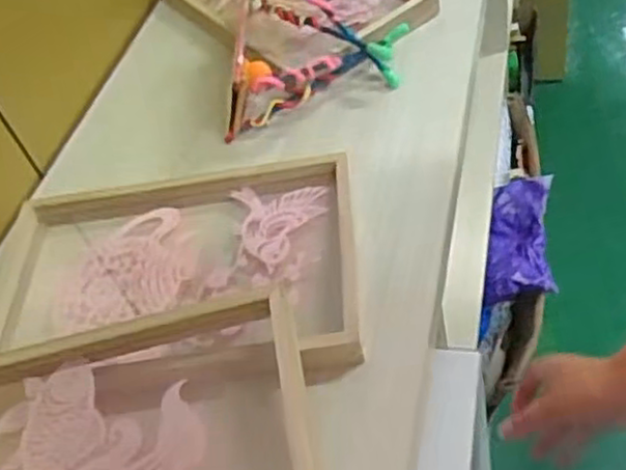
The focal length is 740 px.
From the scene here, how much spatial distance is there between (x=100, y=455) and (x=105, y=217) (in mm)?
251

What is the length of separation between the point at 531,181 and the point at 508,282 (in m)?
0.200

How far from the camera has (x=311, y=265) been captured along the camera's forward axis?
594 mm

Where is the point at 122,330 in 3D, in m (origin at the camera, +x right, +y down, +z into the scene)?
(-0.132, 0.066, 0.538)

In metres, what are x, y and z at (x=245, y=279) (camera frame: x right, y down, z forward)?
(-0.054, 0.036, 0.611)

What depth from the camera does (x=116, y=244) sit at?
2.165 ft

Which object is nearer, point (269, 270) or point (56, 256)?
point (269, 270)

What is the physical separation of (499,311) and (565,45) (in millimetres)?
1118

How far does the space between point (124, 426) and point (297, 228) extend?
206 millimetres

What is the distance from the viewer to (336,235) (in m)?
0.619

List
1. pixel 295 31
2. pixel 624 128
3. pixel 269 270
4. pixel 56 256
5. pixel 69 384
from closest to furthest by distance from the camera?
pixel 69 384 < pixel 269 270 < pixel 56 256 < pixel 295 31 < pixel 624 128

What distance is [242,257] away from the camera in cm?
62.0

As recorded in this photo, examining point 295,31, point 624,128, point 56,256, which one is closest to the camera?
point 56,256

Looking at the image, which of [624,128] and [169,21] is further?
[624,128]

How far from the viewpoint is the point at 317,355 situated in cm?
53.8

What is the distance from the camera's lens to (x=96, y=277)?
2.085 ft

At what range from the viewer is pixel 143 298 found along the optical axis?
609mm

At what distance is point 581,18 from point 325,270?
1596 mm

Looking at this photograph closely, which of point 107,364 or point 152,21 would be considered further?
point 152,21

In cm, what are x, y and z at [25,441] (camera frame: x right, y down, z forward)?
(-19.0, 13.7, 52.1)

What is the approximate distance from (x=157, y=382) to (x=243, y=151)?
25.8cm

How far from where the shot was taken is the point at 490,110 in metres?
1.273

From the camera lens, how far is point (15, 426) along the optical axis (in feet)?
1.728
